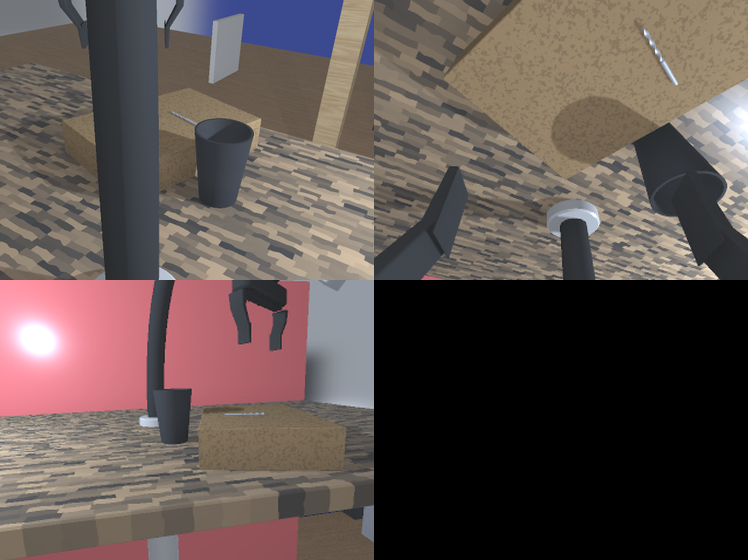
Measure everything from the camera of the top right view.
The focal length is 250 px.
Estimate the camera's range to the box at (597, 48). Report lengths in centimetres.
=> Roughly 20.0 cm
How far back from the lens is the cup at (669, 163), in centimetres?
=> Roughly 25.4 cm
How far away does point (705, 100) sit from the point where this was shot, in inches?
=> Roughly 9.5 in
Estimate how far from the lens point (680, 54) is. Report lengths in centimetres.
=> Roughly 20.9 cm
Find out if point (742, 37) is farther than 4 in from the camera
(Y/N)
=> Y
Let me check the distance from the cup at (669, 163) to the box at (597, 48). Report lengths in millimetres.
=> Roughly 135 mm
